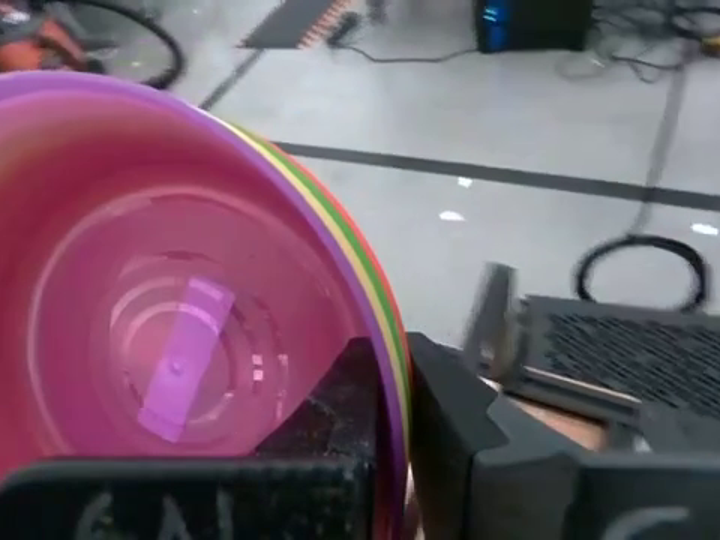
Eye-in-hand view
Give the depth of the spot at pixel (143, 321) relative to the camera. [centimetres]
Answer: 13.2 cm
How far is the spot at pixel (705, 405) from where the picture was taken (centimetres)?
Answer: 60.9 cm
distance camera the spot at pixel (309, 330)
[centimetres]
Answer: 12.9 cm
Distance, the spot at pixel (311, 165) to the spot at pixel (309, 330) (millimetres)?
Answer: 1901 mm
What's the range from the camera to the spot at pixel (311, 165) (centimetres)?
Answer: 196.9 cm
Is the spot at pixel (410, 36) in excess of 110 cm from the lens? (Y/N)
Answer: Y
